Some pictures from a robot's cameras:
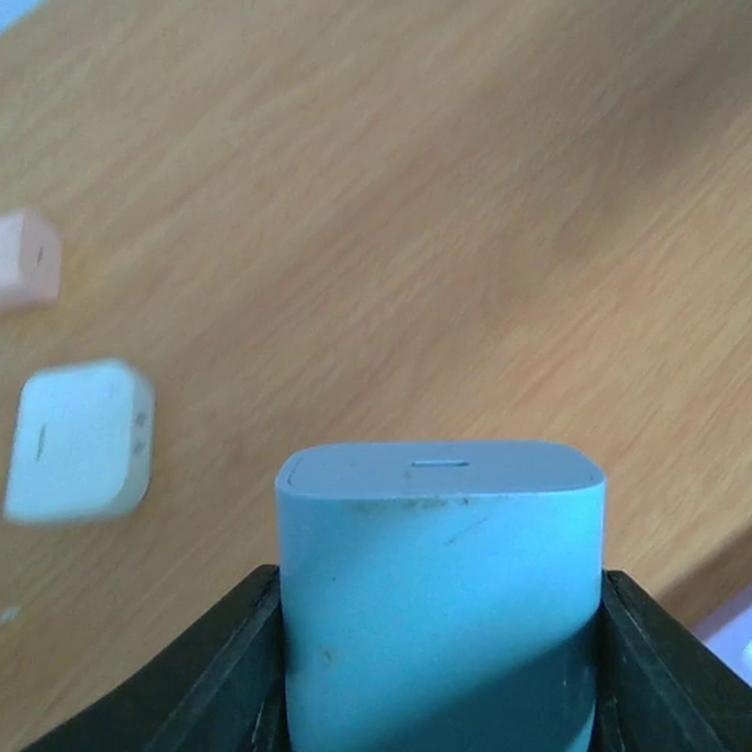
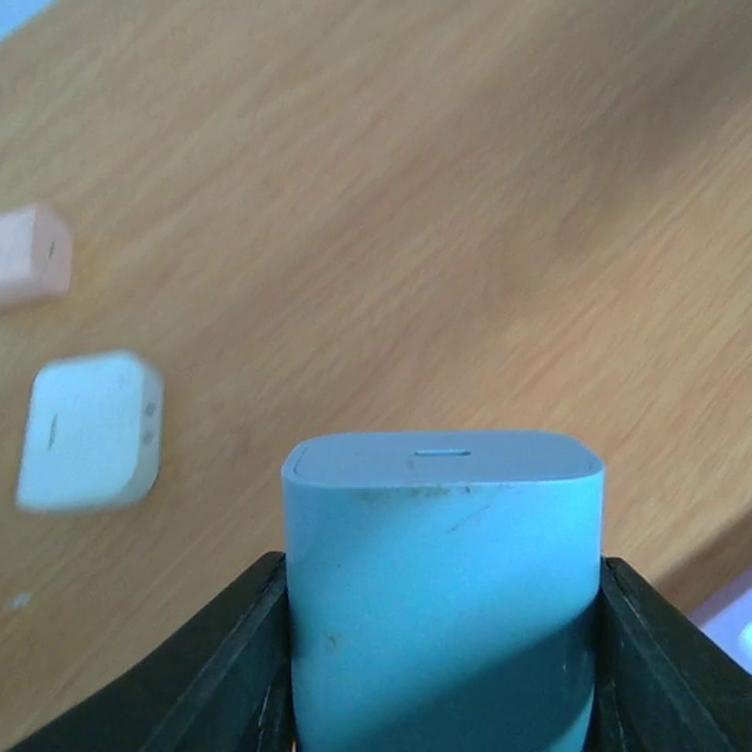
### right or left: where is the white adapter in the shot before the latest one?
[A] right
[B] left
B

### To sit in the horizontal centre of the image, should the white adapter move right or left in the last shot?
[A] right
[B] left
A

